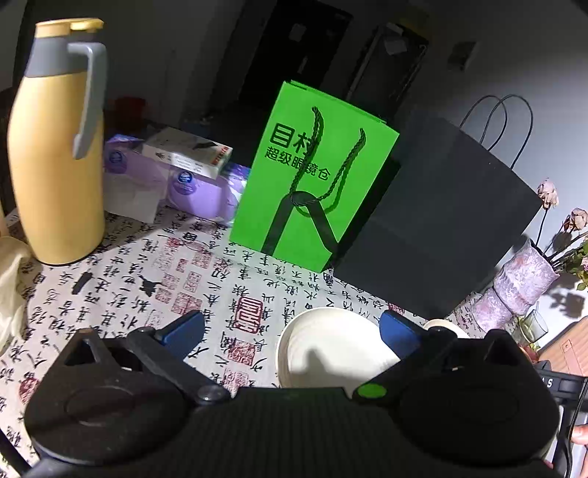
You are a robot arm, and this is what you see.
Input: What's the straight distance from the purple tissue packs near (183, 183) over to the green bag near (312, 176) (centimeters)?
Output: 22.0
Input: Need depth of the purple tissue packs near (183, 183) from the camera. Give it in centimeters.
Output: 43.6
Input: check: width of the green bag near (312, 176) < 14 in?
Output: Yep.
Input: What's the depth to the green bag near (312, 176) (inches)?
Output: 15.6
